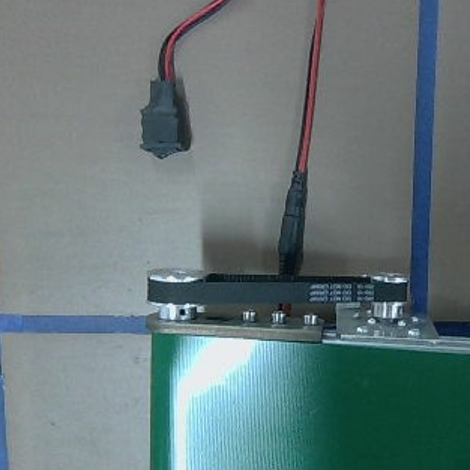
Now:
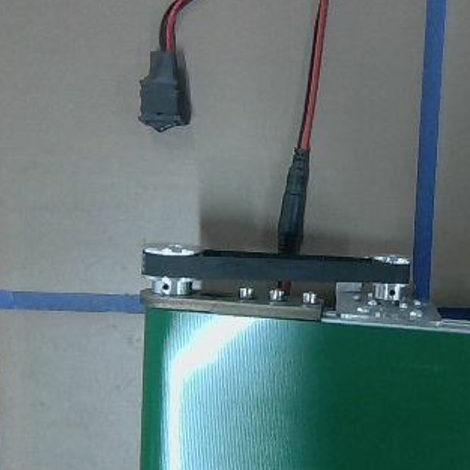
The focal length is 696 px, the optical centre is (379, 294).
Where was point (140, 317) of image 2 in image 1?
[146, 338]
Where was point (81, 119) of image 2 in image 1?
[84, 147]
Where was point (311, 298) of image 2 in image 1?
[312, 319]
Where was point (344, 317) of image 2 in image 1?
[344, 337]
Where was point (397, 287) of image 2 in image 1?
[395, 305]
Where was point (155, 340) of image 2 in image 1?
[162, 363]
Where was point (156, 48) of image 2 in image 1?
[156, 78]
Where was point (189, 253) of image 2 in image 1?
[193, 279]
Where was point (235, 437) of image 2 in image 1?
[240, 455]
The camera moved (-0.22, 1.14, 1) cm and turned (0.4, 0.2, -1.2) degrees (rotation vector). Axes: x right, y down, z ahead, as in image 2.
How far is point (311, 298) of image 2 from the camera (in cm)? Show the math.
In image 1: (312, 319)
Lens distortion: small
With the camera's turn undone = (312, 319) rotated by (-0.4, -0.2, 1.2) degrees = (309, 322)
Disparity in y = 322 − 298 = 24 px
Pixels from centre = 322 − 294 = 28 px
Depth = (focal length × move down − pixels from centre × move ahead) ÷ disparity = (696 × 1.14 − 28 × 1) ÷ 24 = (793.44 − 28) ÷ 24 = 765.44 ÷ 24 = 31.9 cm
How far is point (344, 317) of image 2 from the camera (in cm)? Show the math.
In image 1: (344, 337)
Lens distortion: small
With the camera's turn undone = (344, 337) rotated by (-0.4, -0.2, 1.2) degrees = (341, 341)
Disparity in y = 341 − 317 = 24 px
Pixels from centre = 341 − 294 = 47 px
Depth = (focal length × move down − pixels from centre × move ahead) ÷ disparity = (696 × 1.14 − 47 × 1) ÷ 24 = (793.44 − 47) ÷ 24 = 746.44 ÷ 24 = 31.1 cm
